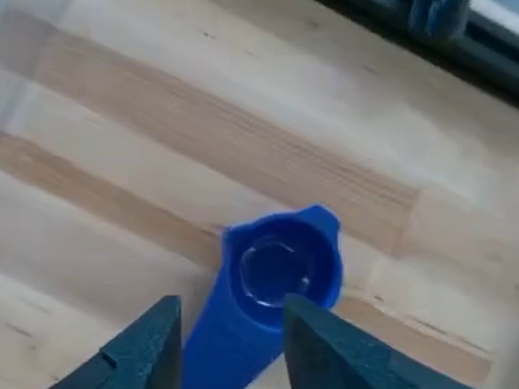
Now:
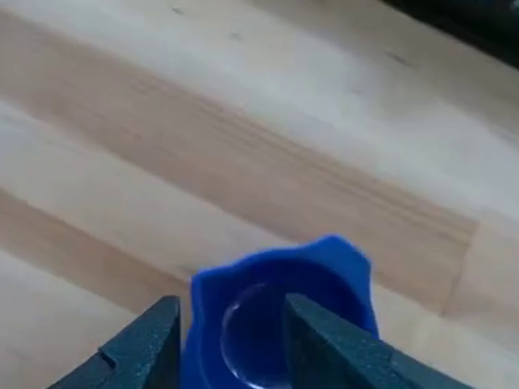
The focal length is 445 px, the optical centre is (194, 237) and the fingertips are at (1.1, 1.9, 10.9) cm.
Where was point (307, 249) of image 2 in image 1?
[299, 214]
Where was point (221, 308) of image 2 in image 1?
[241, 251]
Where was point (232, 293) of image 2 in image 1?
[249, 242]
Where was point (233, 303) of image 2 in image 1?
[250, 247]
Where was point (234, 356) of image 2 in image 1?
[250, 283]
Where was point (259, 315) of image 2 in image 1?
[266, 256]
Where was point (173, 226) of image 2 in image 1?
[205, 195]
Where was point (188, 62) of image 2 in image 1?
[215, 74]
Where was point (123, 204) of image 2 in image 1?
[171, 180]
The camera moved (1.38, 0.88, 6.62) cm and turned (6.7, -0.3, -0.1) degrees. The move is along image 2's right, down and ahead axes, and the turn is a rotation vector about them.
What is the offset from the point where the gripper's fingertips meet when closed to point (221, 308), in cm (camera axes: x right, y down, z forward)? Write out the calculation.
In image 1: (241, 251)
Lens distortion: small
With the camera's turn undone = (241, 251) rotated by (-6.7, 0.3, 0.1) degrees = (244, 304)
Disparity in x = 244 − 221 = 23 px
Pixels from centre = 244 − 194 = 50 px
Depth = (focal length × move right − pixels from centre × move ahead) ÷ disparity = (445 × 1.38 − 50 × 6.62) ÷ 23 = (614.1 − 331) ÷ 23 = 283.1 ÷ 23 = 12.3 cm
Right of the camera = (x − centre x) × depth ÷ focal length = (221 − 194) × 12.3 ÷ 445 = 0.7 cm
Down from the camera = (y − centre y) × depth ÷ focal length = (308 − 237) × 12.3 ÷ 445 = 2.0 cm
Offset = (right, down, depth) − fingertips = (0.7, 2.0, 12.3) − (1.1, 1.9, 10.9) = (-0.4, 0.1, 1.4) cm
Between the fingers? maybe
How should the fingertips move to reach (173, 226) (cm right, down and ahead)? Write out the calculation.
In image 1: (205, 195)
Lens distortion: small
With the camera's turn undone = (205, 195) rotated by (-6.7, 0.3, 0.1) degrees = (207, 247)
Disparity in x = 207 − 173 = 34 px
Pixels from centre = 207 − 194 = 13 px
Depth = (focal length × move right − pixels from centre × move ahead) ÷ disparity = (445 × 1.38 − 13 × 6.62) ÷ 34 = (614.1 − 86.06) ÷ 34 = 528.04 ÷ 34 = 15.5 cm
Right of the camera = (x − centre x) × depth ÷ focal length = (173 − 194) × 15.5 ÷ 445 = -0.7 cm
Down from the camera = (y − centre y) × depth ÷ focal length = (226 − 237) × 15.5 ÷ 445 = -0.4 cm
Offset = (right, down, depth) − fingertips = (-0.7, -0.4, 15.5) − (1.1, 1.9, 10.9) = (-1.8, -2.3, 4.6) cm
Between the fingers? no
